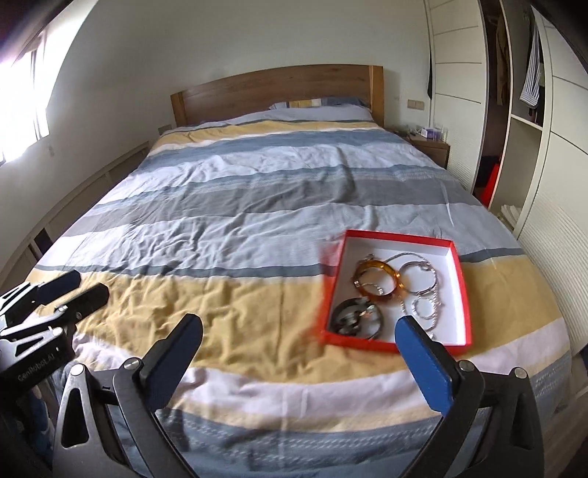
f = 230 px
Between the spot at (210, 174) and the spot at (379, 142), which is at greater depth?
the spot at (379, 142)
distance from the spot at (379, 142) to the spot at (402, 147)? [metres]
0.126 m
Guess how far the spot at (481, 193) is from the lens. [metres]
1.198 m
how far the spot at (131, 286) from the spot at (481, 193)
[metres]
1.914 m
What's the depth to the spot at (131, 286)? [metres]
0.371 m
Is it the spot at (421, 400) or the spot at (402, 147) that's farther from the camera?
the spot at (402, 147)
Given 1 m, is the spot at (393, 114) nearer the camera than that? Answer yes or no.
no
